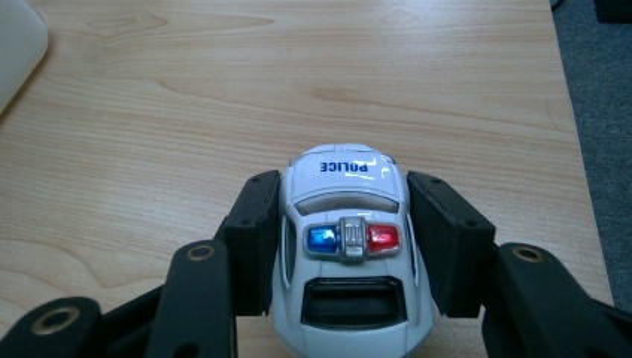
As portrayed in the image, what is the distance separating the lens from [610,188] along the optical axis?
0.742m

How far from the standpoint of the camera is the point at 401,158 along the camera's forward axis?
0.142 meters

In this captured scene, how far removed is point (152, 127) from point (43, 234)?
7.0 cm

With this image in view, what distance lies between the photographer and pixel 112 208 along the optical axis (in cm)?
15.1

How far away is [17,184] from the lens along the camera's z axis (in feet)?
0.540

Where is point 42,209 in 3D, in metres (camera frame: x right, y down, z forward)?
(-0.132, 0.015, 0.156)

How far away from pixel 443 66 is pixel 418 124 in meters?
0.038

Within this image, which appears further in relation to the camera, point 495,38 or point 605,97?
point 605,97

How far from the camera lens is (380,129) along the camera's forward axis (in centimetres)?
15.0

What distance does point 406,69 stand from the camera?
0.537 ft

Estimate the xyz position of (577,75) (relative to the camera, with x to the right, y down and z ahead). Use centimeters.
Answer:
(71.8, -28.3, 88.0)

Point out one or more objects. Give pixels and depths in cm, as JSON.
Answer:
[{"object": "white toy police car", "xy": [346, 252], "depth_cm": 7.6}]

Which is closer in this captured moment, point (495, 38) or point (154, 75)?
point (495, 38)

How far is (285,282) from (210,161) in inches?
3.64

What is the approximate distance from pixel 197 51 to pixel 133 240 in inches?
4.50

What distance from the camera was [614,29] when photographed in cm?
93.2

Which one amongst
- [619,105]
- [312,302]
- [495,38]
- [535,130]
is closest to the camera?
[312,302]

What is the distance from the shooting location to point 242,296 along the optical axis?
0.248ft
